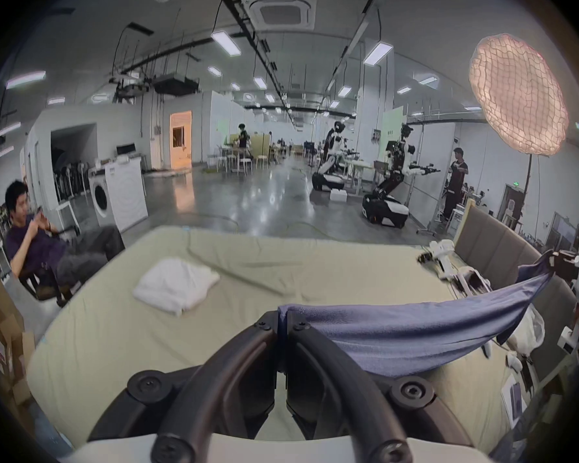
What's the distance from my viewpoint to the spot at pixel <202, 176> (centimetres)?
Along the camera's viewing axis, the spot at pixel <202, 176> is 453 cm out.
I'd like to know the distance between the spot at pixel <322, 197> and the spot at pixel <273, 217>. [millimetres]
The estimated distance from the spot at pixel <273, 217> to the spot at pixel <322, 197> is 1458 mm.
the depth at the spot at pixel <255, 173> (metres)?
The depth of the spot at pixel <255, 173> is 4.94 m.
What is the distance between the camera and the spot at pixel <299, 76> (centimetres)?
From the viewpoint of this photo, the spot at pixel <299, 76> is 529 cm away.
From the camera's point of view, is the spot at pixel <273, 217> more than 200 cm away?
Yes.
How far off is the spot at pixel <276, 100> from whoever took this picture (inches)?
The z-distance from the camera to the spot at pixel <276, 100> is 228 in.
